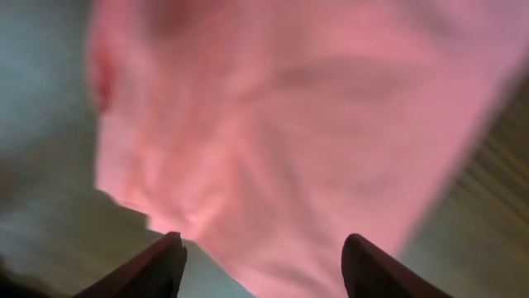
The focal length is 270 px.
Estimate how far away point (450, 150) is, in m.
0.182
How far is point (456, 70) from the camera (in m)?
0.163
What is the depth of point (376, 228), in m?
0.208
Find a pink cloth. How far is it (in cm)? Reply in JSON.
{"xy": [296, 112], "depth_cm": 17.9}
